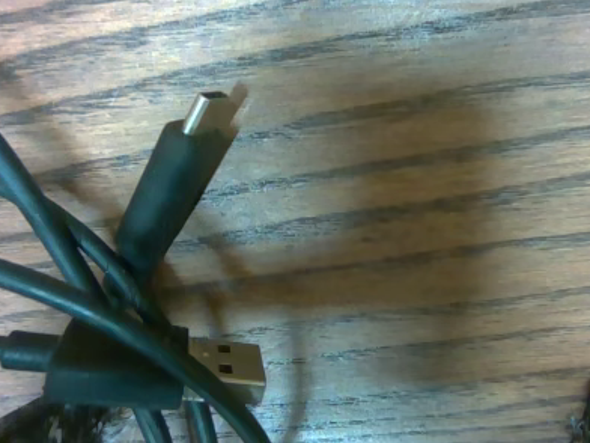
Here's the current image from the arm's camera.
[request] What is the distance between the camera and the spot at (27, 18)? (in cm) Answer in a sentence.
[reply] The camera is separated from the spot at (27, 18) by 8.9 cm.
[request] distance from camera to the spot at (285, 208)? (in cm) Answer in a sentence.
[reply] Along the camera's viewing axis, the spot at (285, 208) is 9.0 cm out.
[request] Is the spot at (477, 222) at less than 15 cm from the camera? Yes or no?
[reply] yes
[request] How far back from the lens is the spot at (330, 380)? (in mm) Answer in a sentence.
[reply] The range from the camera to the spot at (330, 380) is 97 mm.
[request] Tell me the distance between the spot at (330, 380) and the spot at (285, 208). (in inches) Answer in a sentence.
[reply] The real-world distance between the spot at (330, 380) and the spot at (285, 208) is approximately 1.4 in.
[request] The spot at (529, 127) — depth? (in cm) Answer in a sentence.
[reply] Relative to the camera, the spot at (529, 127) sits at a depth of 8.1 cm.
